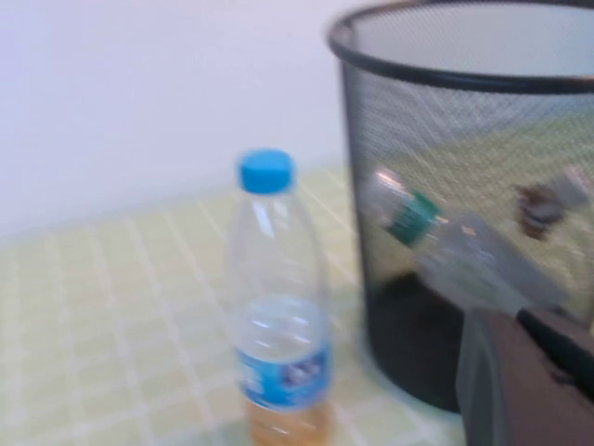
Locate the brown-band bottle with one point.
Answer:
(541, 198)

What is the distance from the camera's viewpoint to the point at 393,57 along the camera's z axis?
1.509 feet

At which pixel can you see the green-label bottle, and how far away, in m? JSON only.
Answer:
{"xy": [415, 219], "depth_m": 0.368}

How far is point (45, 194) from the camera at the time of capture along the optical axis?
694mm

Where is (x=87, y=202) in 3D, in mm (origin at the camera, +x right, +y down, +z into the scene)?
(-262, -37, 720)

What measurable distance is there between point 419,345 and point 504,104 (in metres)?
0.196

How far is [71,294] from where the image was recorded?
59.2 centimetres

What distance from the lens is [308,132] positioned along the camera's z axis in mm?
797

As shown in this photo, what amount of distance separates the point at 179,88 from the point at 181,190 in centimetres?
13.9

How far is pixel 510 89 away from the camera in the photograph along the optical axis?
27.6 cm

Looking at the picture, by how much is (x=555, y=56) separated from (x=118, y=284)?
1.527 ft

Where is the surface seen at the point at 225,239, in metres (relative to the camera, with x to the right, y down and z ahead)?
(-0.081, 0.010, 0.666)

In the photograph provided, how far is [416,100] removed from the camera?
0.314 meters

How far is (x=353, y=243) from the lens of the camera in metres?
0.646

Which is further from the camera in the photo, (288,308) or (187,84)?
(187,84)

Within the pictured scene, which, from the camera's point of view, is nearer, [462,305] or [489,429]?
[489,429]

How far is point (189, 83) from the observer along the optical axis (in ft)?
2.287

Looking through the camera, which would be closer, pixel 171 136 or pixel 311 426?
pixel 311 426

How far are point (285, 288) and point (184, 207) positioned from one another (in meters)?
0.449
